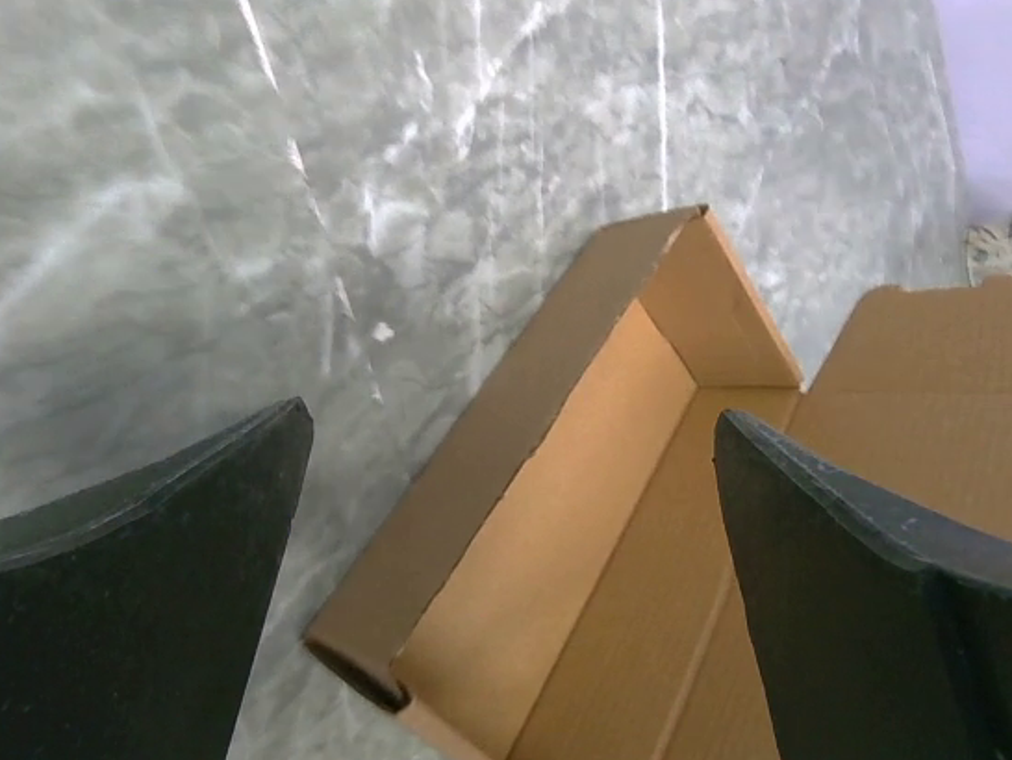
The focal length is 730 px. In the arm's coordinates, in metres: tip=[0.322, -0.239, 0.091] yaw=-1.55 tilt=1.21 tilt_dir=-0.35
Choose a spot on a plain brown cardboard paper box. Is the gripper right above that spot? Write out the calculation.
Plain brown cardboard paper box: at (542, 608)
Where the gripper would land: (325, 431)
Gap right in the image ≈ 0.087 m
Gap up in the image ≈ -0.058 m
Image right, in the arm's axes = (cos(yaw), sin(yaw)) = (cos(-1.55), sin(-1.55)) = (0.021, -1.000)
Image up, in the arm's axes = (-sin(yaw), cos(yaw)) = (1.000, 0.021)
Move = gap right * image right + gap up * image up = 0.087 * (0.021, -1.000) + (-0.058) * (1.000, 0.021) = (-0.056, -0.088) m
New position = tip + move = (0.322, -0.239) + (-0.056, -0.088) = (0.266, -0.327) m
Distance to move = sqrt((-0.056)^2 + (-0.088)^2) = 0.104 m
Lined up (within 0.02 m)? 0.104 >= 0.02, so no
